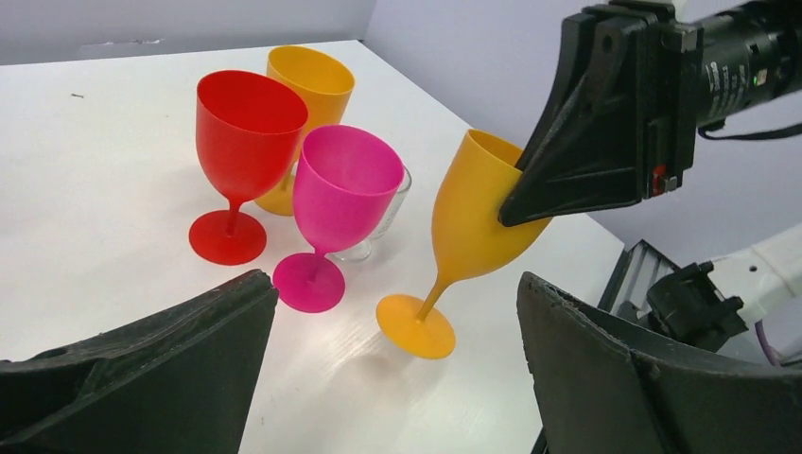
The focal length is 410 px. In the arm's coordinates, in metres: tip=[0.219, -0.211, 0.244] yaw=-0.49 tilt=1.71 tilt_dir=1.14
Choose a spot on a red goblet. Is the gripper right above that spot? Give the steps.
Red goblet: pixel (252, 117)
Spot straight below the gripper: below the image
Error right in the image ≈ -0.105 m
Error up in the image ≈ 0.231 m
Image right, in the arm's axes = (cos(yaw), sin(yaw)) = (cos(-0.49), sin(-0.49)) = (0.882, -0.471)
Image up, in the arm's axes = (-sin(yaw), cos(yaw)) = (0.471, 0.882)
Move = error right × image right + error up × image up = -0.105 × (0.882, -0.471) + 0.231 × (0.471, 0.882) = (0.016, 0.253) m
New position = tip + move = (0.219, -0.211) + (0.016, 0.253) = (0.235, 0.042) m
Distance to move = √(0.016² + 0.253²) = 0.254 m
Lined up (within 0.02 m)? 0.254 ≥ 0.02, so no
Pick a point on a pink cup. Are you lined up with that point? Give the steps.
Pink cup: pixel (349, 177)
Spot straight below the gripper: below the image
Error right in the image ≈ -0.009 m
Error up in the image ≈ 0.206 m
Image right, in the arm's axes = (cos(yaw), sin(yaw)) = (cos(-0.49), sin(-0.49)) = (0.882, -0.471)
Image up, in the arm's axes = (-sin(yaw), cos(yaw)) = (0.471, 0.882)
Move = error right × image right + error up × image up = -0.009 × (0.882, -0.471) + 0.206 × (0.471, 0.882) = (0.089, 0.186) m
New position = tip + move = (0.219, -0.211) + (0.089, 0.186) = (0.308, -0.025) m
Distance to move = √(0.089² + 0.186²) = 0.206 m
Lined up (within 0.02 m)? 0.206 ≥ 0.02, so no
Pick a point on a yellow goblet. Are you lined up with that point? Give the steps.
Yellow goblet: pixel (477, 245)
Spot straight below the gripper: below the image
Error right in the image ≈ 0.077 m
Error up in the image ≈ 0.101 m
Image right, in the arm's axes = (cos(yaw), sin(yaw)) = (cos(-0.49), sin(-0.49)) = (0.882, -0.471)
Image up, in the arm's axes = (-sin(yaw), cos(yaw)) = (0.471, 0.882)
Move = error right × image right + error up × image up = 0.077 × (0.882, -0.471) + 0.101 × (0.471, 0.882) = (0.115, 0.053) m
New position = tip + move = (0.219, -0.211) + (0.115, 0.053) = (0.334, -0.158) m
Distance to move = √(0.115² + 0.053²) = 0.127 m
Lined up (within 0.02 m)? 0.127 ≥ 0.02, so no
